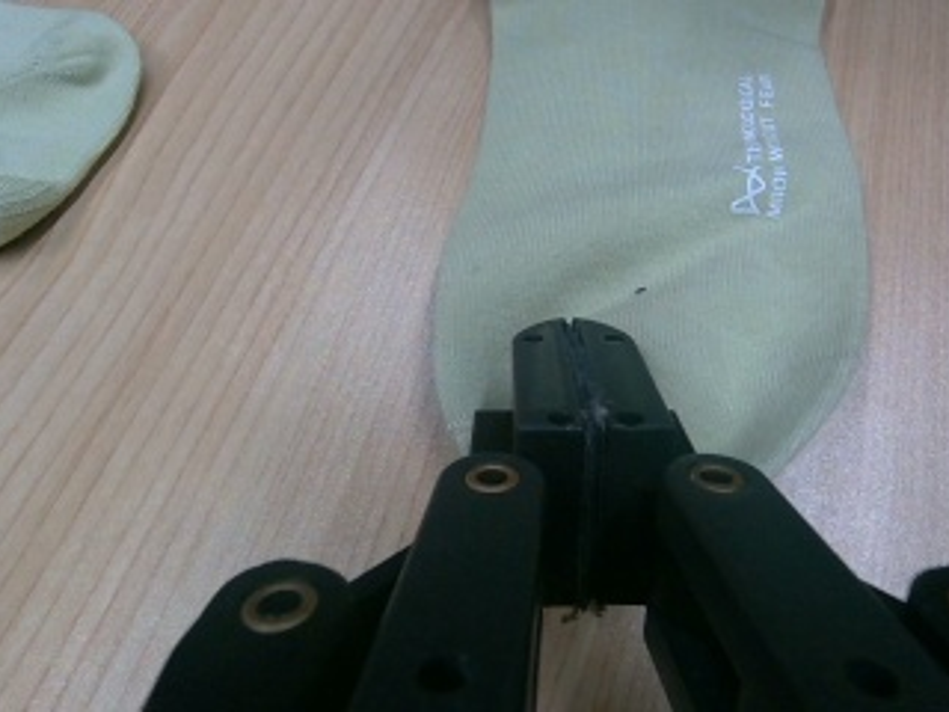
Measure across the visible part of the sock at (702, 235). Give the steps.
True size ≈ 8.1 cm
Edge pixels: (452, 235), (864, 235)
Apparent size = 864 − 452 = 412 px
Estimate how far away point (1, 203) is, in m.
0.135
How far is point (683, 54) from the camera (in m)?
0.150
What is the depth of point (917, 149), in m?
0.135
